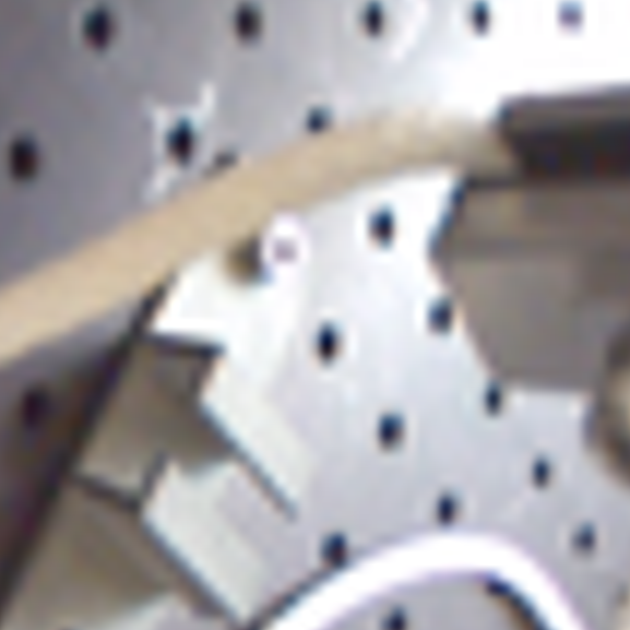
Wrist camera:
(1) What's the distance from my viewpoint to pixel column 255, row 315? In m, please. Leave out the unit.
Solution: 0.250
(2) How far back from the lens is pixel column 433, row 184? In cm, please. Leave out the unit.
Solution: 28.5
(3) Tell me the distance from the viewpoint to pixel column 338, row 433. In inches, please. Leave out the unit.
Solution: 10.6
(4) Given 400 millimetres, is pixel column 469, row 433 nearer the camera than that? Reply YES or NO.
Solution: YES
